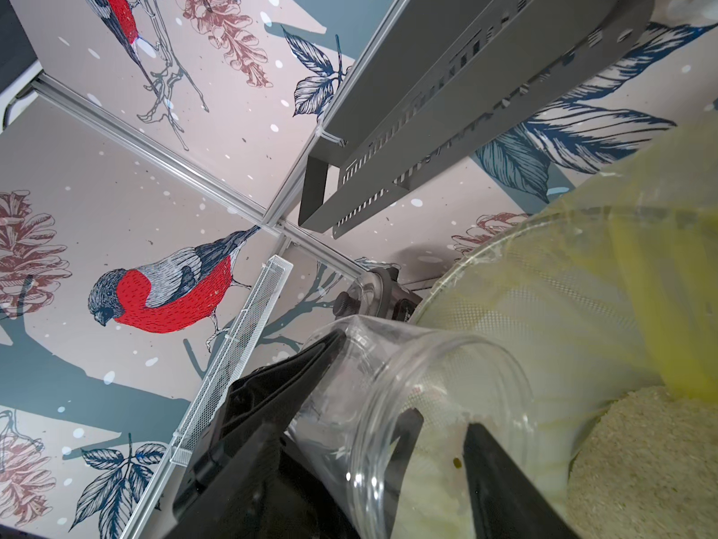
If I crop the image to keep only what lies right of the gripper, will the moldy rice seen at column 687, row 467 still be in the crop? yes
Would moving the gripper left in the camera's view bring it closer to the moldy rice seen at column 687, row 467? no
